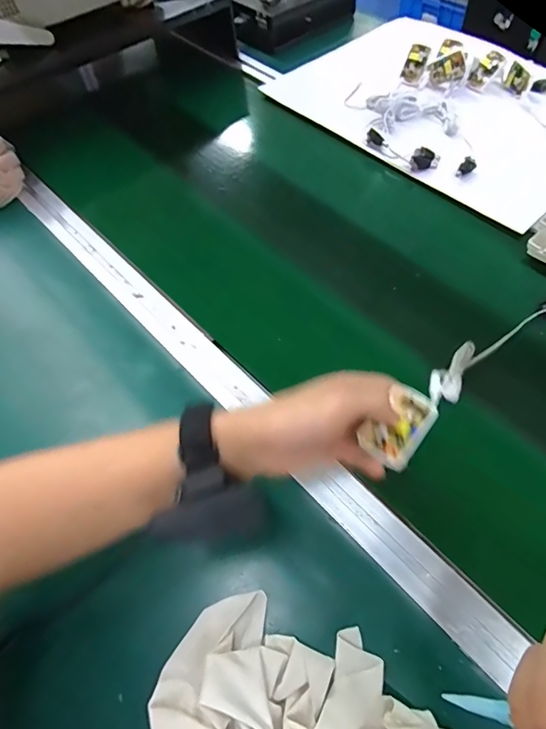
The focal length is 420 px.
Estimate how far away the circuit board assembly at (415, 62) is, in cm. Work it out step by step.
Edges: (423, 44), (408, 84)
Real span ≈ 7.3 cm
Span in pixels = √((423 − 408)² + (84 − 44)²) = 43 px
Distance = focal length × real span ÷ span in pixels = 420 × 7.3 ÷ 43 = 71.3 cm
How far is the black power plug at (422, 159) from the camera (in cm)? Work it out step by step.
Edges: (409, 159), (439, 159)
Real span ≈ 4.3 cm
Span in pixels = 439 − 409 = 30 px
Distance = focal length × real span ÷ span in pixels = 420 × 4.3 ÷ 30 = 60.2 cm
